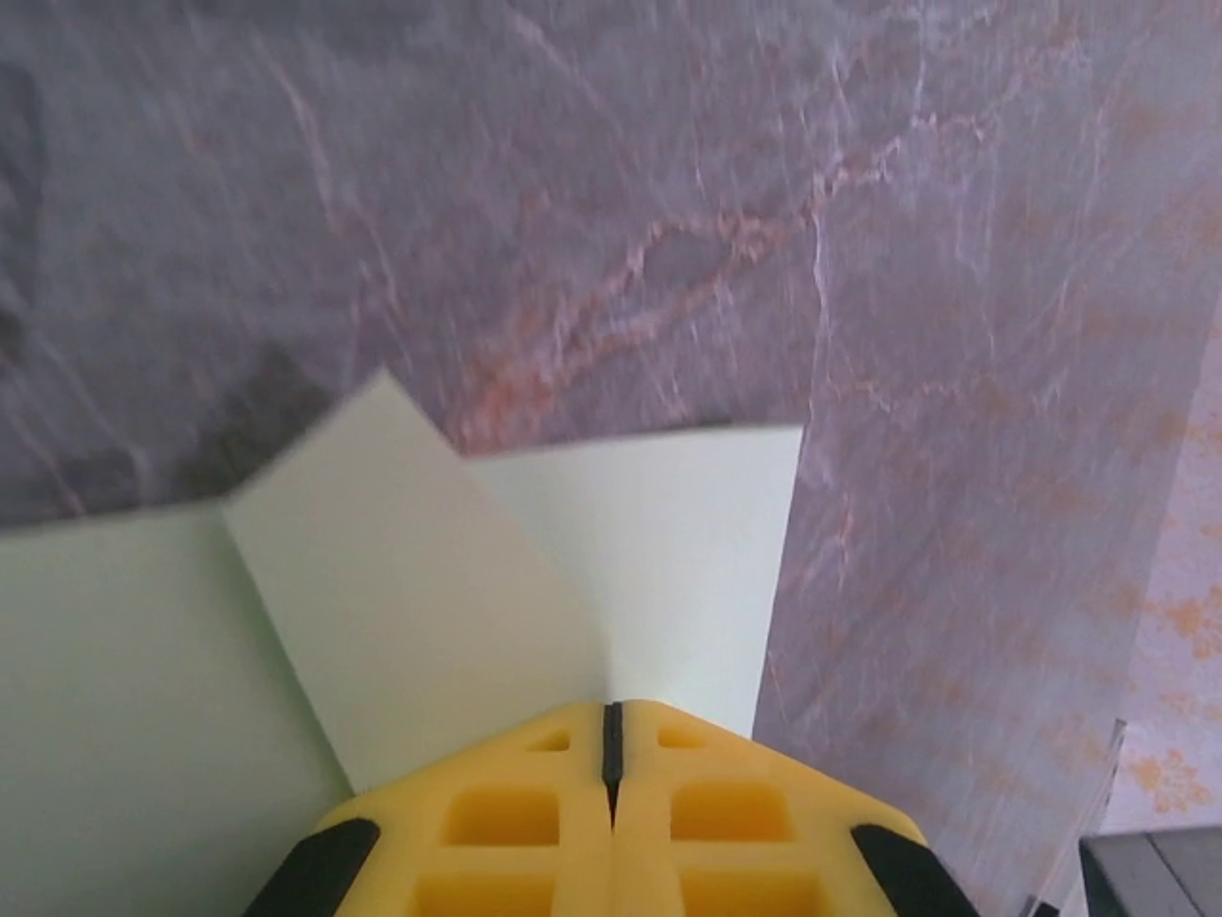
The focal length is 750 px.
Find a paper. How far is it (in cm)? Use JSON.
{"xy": [430, 629], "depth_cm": 7.3}
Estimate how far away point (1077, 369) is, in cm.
23.8
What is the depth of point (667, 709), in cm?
8.7
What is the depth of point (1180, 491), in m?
0.55
